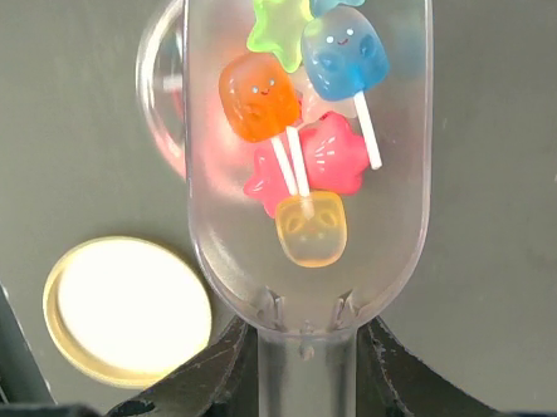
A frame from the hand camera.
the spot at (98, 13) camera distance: 23cm.
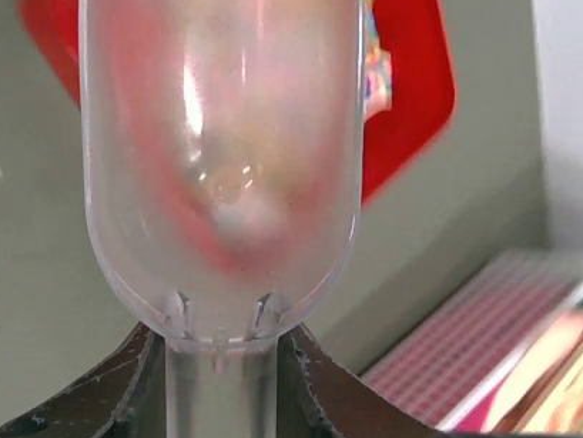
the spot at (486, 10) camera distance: 43cm.
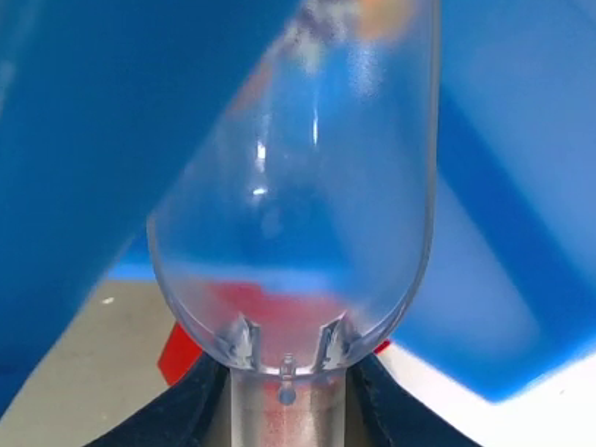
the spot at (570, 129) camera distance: 15cm.
